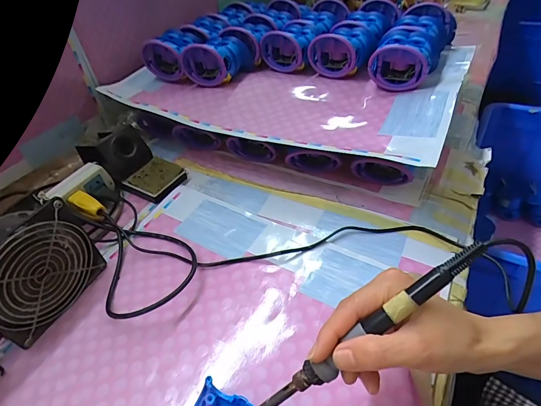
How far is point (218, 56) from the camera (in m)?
0.551
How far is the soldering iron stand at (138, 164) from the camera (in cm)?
54.2
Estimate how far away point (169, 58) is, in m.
0.588
